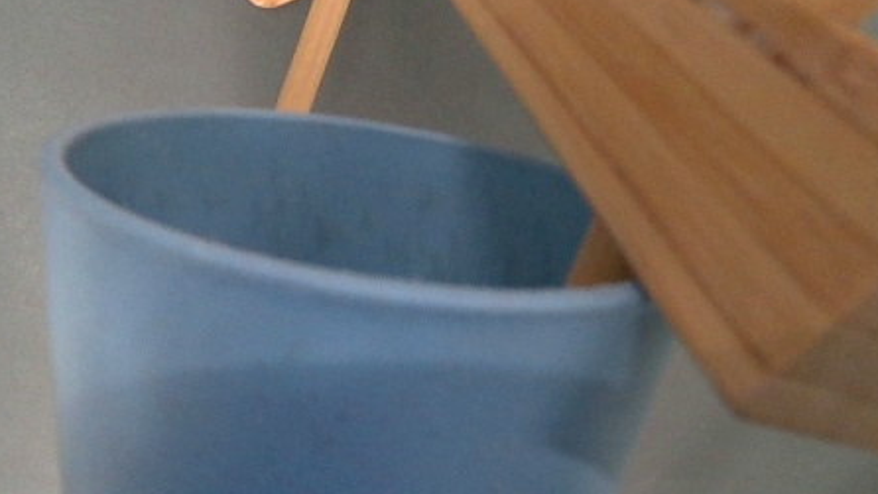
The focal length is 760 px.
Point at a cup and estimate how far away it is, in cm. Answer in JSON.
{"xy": [349, 420], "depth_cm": 7.7}
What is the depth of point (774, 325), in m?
0.068
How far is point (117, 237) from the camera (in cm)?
7.7
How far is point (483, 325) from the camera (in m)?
0.075
